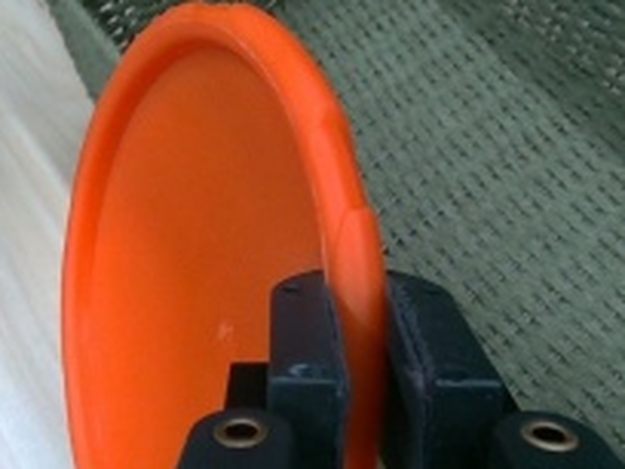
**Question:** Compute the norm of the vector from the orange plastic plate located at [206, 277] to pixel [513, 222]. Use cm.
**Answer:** 23.6 centimeters

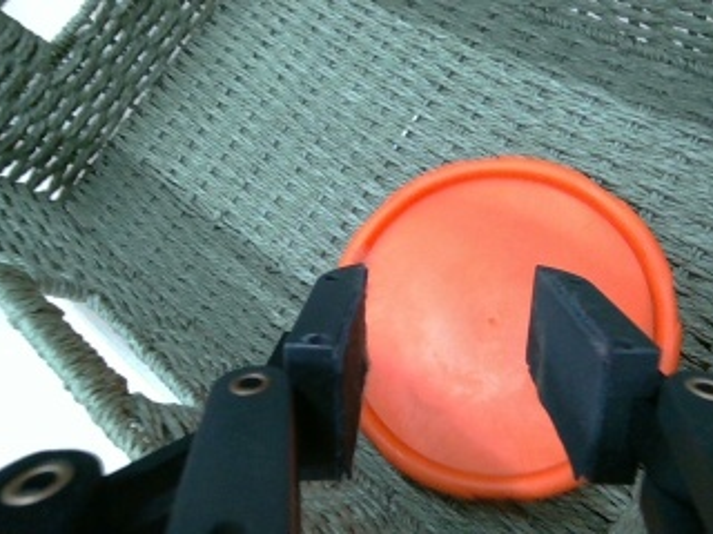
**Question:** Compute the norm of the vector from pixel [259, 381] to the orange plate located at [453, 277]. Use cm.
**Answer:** 15.0 centimeters

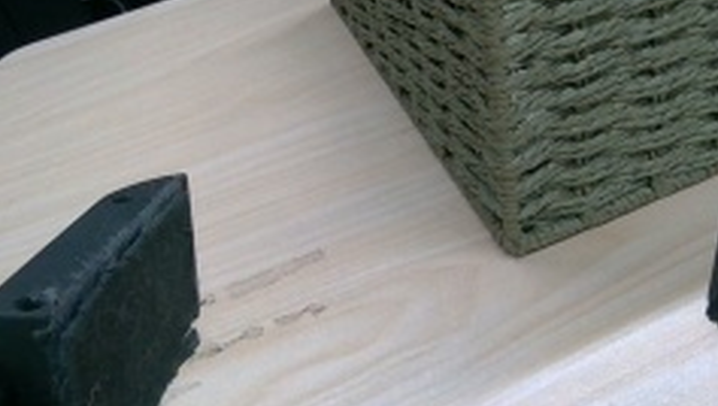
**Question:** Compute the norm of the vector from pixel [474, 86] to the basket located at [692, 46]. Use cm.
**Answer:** 7.4 centimeters

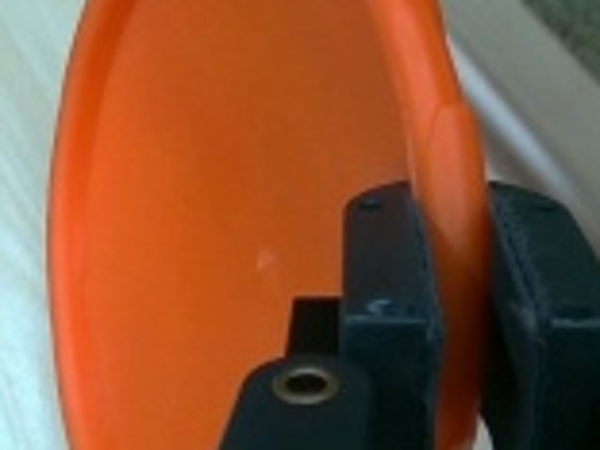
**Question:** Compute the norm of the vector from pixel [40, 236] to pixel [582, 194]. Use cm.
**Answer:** 16.0 centimeters

